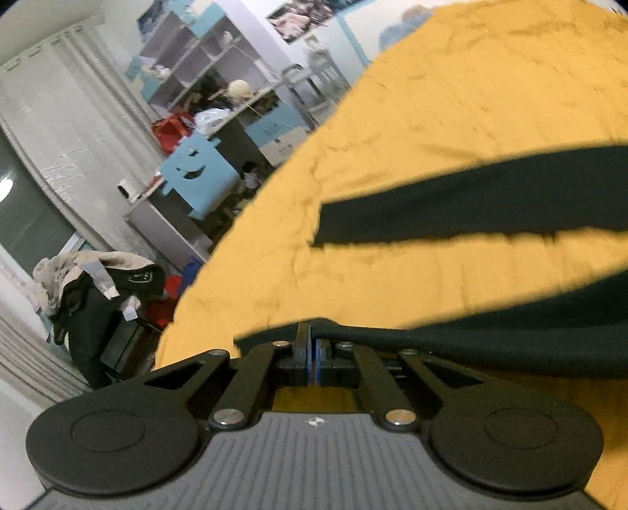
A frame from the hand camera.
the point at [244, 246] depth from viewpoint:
51.2 cm
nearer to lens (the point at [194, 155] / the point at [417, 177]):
The point at [417, 177]
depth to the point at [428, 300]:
26.7 cm
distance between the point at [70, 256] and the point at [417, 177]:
182.8 cm
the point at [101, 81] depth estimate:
154.6 cm
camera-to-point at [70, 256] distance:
128.6 cm
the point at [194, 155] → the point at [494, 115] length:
151.8 cm
